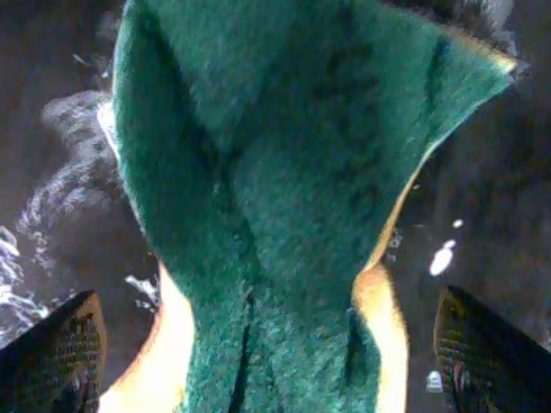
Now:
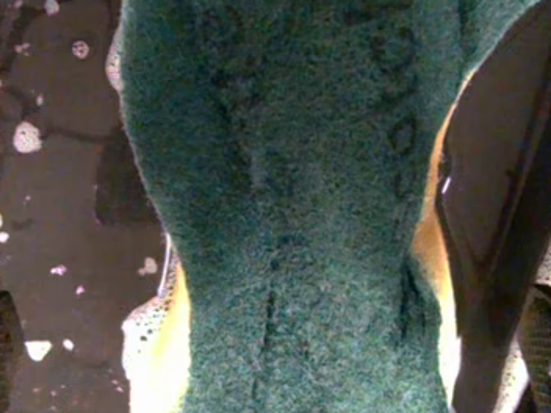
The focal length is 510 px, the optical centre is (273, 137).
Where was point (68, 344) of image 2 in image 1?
out of view
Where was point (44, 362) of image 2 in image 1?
out of view
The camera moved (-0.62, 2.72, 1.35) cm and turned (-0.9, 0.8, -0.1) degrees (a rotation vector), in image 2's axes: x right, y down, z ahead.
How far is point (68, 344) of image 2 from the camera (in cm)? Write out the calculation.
Same point in image 1: out of view, so can't triangulate
Depth by eye ≈ 13.0 cm
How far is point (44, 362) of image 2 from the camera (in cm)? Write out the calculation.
Same point in image 1: out of view, so can't triangulate
Depth by eye ≈ 13.2 cm
